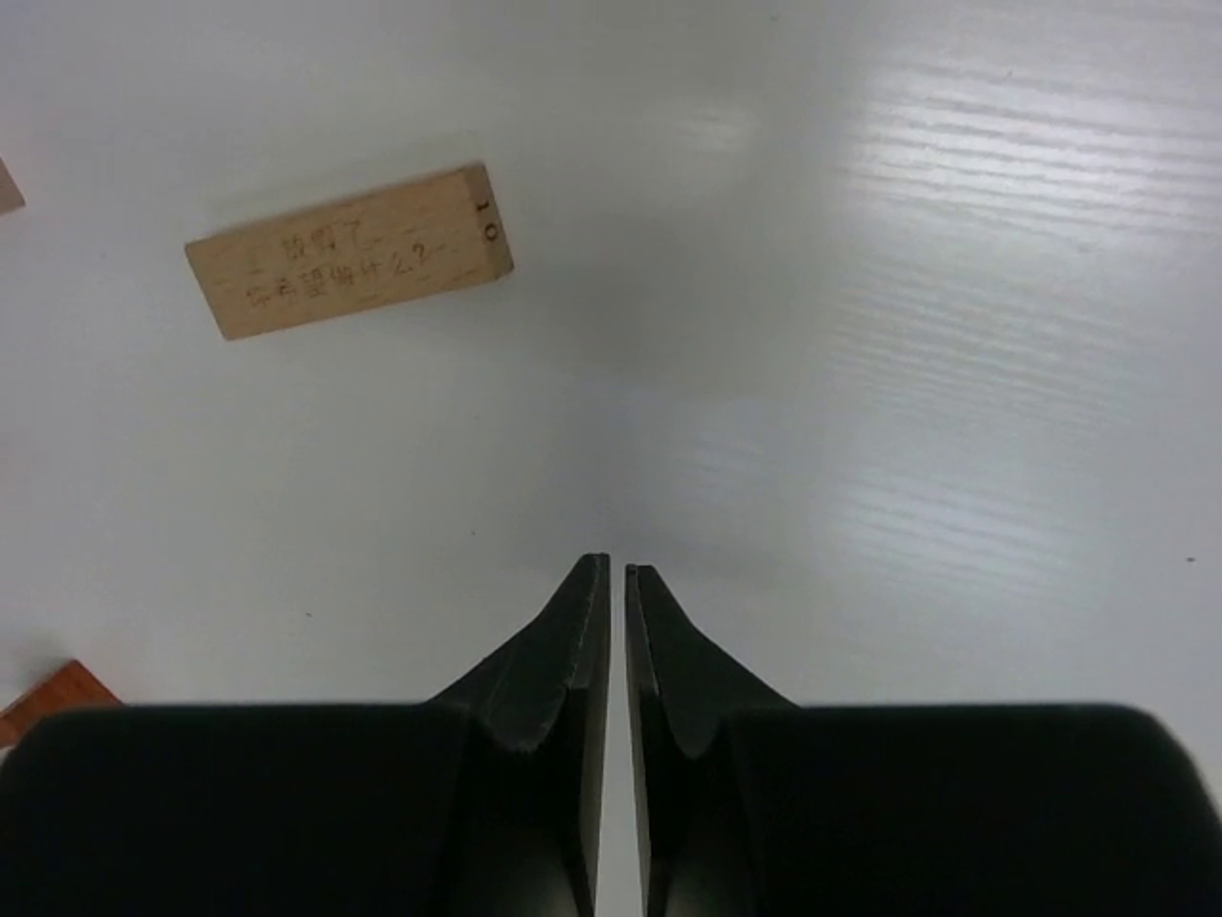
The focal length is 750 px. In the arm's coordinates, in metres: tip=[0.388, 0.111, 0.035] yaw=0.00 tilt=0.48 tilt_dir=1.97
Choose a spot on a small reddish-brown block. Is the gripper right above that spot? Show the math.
Small reddish-brown block: pixel (69, 688)
Spot straight below the gripper: (652, 473)
Error right in the picture ≈ -0.210 m
Error up in the picture ≈ -0.100 m
Picture right, in the arm's axes = (cos(yaw), sin(yaw)) = (cos(0.00), sin(0.00)) = (1.000, 0.000)
Picture up, in the arm's axes = (-sin(yaw), cos(yaw)) = (0.000, 1.000)
Move = error right · picture right + error up · picture up = -0.210 · (1.000, 0.000) + (-0.100) · (0.000, 1.000) = (-0.210, -0.100) m
New position = tip + move = (0.388, 0.111) + (-0.210, -0.100) = (0.178, 0.011) m
Distance to move = √((-0.210)² + (-0.100)²) = 0.233 m
Lined up (within 0.02 m)? 0.233 ≥ 0.02, so no
